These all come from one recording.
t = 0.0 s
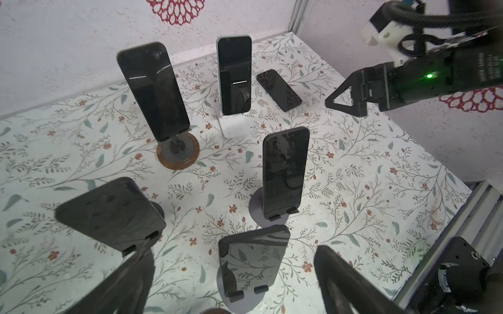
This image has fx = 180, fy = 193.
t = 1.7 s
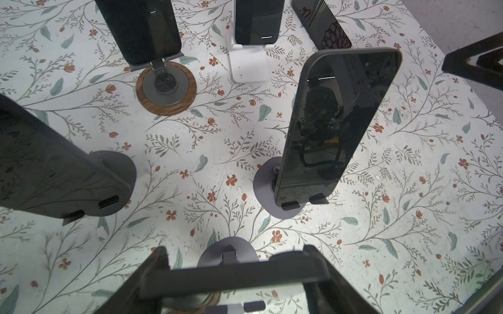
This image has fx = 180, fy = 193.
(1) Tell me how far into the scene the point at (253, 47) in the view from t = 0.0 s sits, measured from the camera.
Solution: Approximately 61.9 centimetres.
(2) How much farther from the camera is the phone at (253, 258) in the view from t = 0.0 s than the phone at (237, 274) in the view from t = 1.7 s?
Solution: 12.9 centimetres.
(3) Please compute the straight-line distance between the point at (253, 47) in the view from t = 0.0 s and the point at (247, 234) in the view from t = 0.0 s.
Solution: Approximately 62.5 centimetres.
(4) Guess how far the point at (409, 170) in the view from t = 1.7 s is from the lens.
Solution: Approximately 29.7 centimetres.
